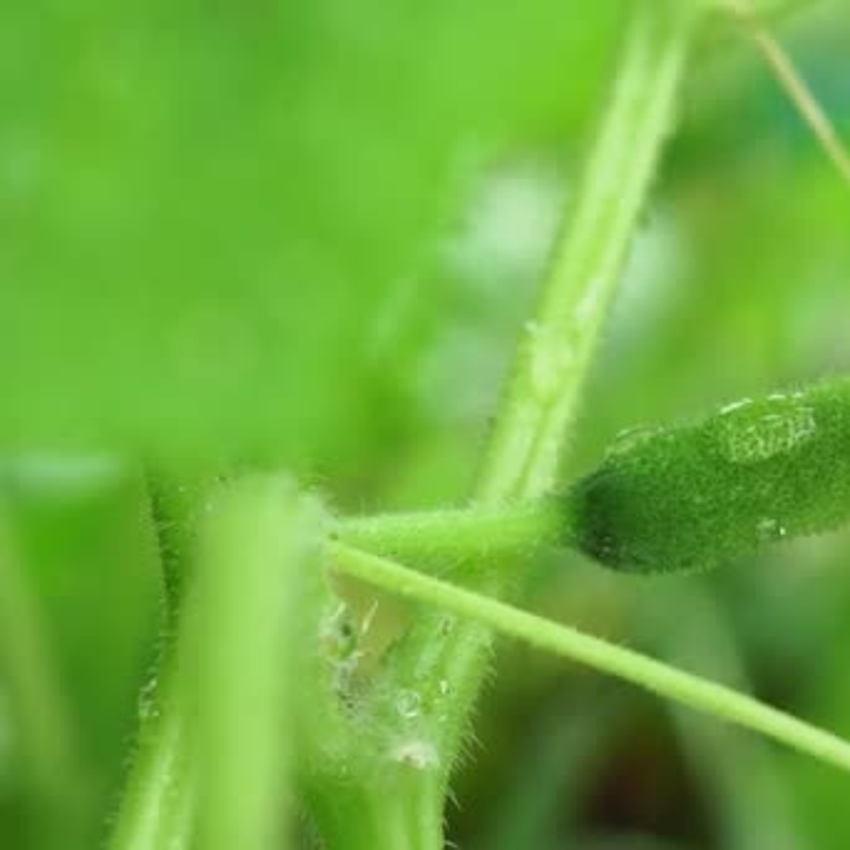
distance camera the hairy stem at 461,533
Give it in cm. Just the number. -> 40.2
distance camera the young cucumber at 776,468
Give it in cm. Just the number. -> 40.0
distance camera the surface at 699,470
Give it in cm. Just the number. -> 40.2
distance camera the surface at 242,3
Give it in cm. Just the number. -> 32.0
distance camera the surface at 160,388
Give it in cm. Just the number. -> 32.1
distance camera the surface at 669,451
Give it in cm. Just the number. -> 40.3
